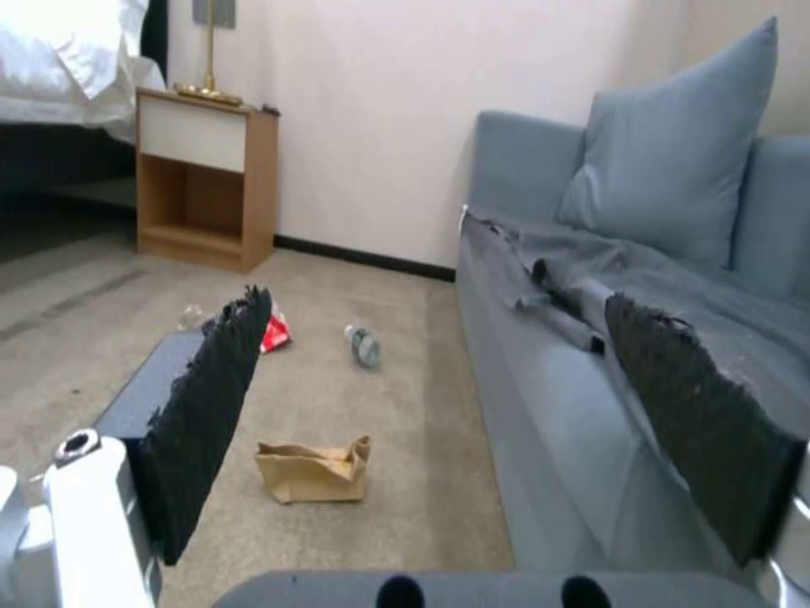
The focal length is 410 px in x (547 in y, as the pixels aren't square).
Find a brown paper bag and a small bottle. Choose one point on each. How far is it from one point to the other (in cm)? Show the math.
Brown paper bag: at (299, 474), depth ≈ 66.0 cm
Small bottle: at (364, 343), depth ≈ 106.0 cm
Difference in the image plane ≈ 14.6 cm
Depth difference = 106.0 − 66.0 = 40.0 cm
Distance = √(difference in the image plane² + depth difference²) = √(14.6² + 40.0²) = 42.6 cm
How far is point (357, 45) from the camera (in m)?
1.707
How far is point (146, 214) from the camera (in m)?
1.485
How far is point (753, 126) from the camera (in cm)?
104.8
